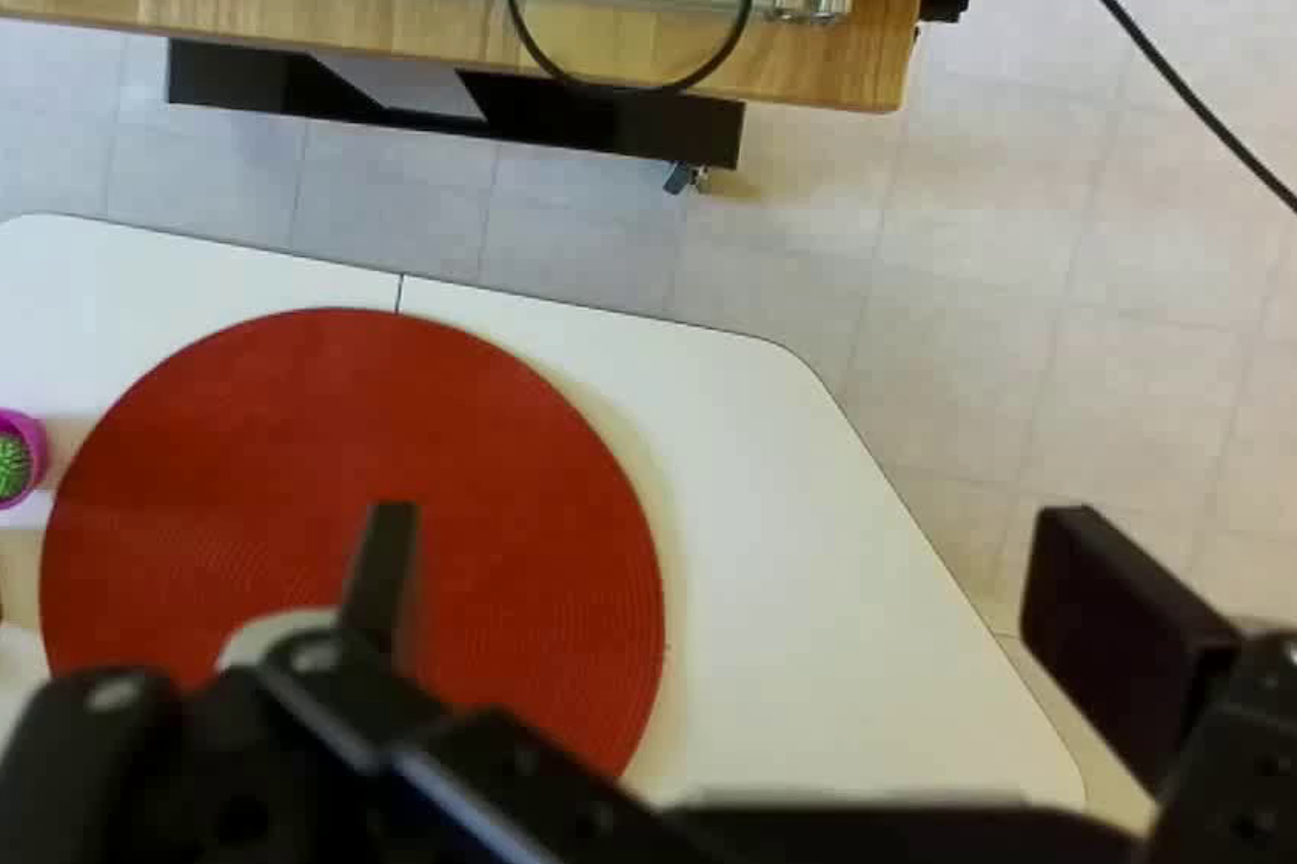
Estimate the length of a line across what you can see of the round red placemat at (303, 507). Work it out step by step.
True size ≈ 35.4 cm
Opposite edges: (69, 465), (657, 573)
Size in the image = √((657 − 69)² + (573 − 465)²) = 598 px
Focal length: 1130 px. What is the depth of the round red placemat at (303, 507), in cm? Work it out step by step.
Depth = focal length × true size / size in the image = 1130 × 35.4 / 598 = 66.9 cm
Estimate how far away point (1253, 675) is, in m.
0.115
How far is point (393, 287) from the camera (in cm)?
64.3
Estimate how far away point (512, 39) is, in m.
0.624
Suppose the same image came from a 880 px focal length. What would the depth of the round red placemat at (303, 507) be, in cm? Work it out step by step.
Depth = focal length × true size / size in the image = 880 × 35.4 / 598 = 52.1 cm
